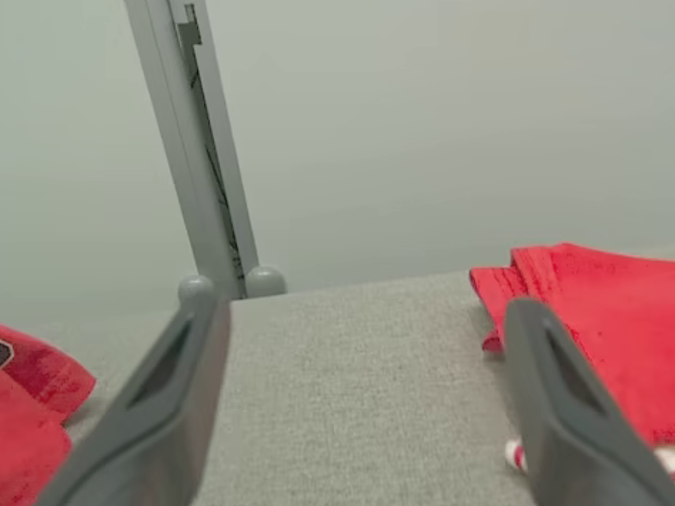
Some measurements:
### between the point at <226, 234> and the point at <631, 39> which is further from camera
the point at <226, 234>

### What is the distance between the camera and the point at <437, 369>? Use inches.
12.7 in

### From where the camera stands, is the point at <112, 287> or the point at <544, 42> closer?
the point at <544, 42>

### Is distance camera to the point at <387, 389> smaller than 6 in?
no

### Give me the depth of the point at <415, 321>. Use inches.
14.5 in

### Not the pixel distance, the real one: how far is the point at <437, 369> from the point at <415, 321>? Use inches.
2.0 in

